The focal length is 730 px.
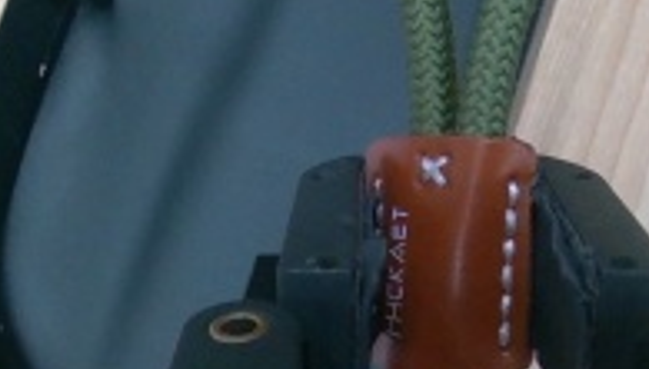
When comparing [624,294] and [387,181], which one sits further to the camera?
[387,181]

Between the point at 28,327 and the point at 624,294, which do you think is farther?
the point at 28,327

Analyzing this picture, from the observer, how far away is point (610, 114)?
239 mm

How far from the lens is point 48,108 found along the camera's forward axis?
0.257m

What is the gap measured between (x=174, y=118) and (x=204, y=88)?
0.56 inches

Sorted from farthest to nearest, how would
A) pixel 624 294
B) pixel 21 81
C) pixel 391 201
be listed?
pixel 21 81 > pixel 391 201 > pixel 624 294

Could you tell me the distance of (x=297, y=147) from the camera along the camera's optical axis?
0.248m

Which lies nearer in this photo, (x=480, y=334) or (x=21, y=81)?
(x=480, y=334)

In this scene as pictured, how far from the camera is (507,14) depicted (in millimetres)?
98

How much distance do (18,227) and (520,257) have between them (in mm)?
204

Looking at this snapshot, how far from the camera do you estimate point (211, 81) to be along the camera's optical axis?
0.253m

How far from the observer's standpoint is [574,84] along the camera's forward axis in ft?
0.793

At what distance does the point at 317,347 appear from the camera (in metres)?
0.081

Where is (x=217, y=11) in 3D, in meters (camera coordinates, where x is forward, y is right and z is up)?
(0.255, -0.035, 0.058)

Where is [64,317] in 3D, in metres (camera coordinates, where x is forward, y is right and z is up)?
(0.248, -0.086, -0.045)

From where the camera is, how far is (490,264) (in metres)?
0.093

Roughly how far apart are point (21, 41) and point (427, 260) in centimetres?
18.8

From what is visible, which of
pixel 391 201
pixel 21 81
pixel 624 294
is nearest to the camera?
pixel 624 294

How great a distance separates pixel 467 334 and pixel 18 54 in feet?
0.642

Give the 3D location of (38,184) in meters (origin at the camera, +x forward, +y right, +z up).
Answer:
(0.254, -0.095, -0.001)

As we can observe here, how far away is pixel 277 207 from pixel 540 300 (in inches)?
6.34

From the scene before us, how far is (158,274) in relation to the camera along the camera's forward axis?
0.247 m
